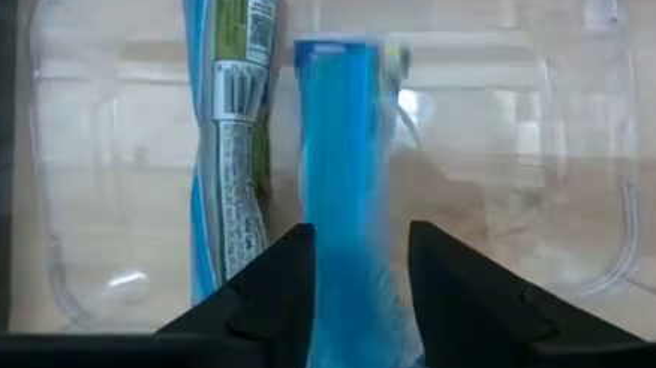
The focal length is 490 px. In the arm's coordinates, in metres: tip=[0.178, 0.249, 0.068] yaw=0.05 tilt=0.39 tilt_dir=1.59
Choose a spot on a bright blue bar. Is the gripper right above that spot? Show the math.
Bright blue bar: at (348, 172)
Going straight down, the gripper lands at: (360, 238)
Gap right in the picture ≈ -0.002 m
Gap up in the picture ≈ 0.016 m
Picture right, in the arm's axes = (cos(yaw), sin(yaw)) = (cos(0.05), sin(0.05)) = (0.999, 0.050)
Picture up, in the arm's axes = (-sin(yaw), cos(yaw)) = (-0.050, 0.999)
Move = gap right × picture right + gap up × picture up = -0.002 × (0.999, 0.050) + 0.016 × (-0.050, 0.999) = (-0.003, 0.016) m
New position = tip + move = (0.178, 0.249) + (-0.003, 0.016) = (0.175, 0.265) m
Distance to move = √((-0.003)² + 0.016²) = 0.016 m
Lined up (within 0.02 m)? 0.016 < 0.02, so yes
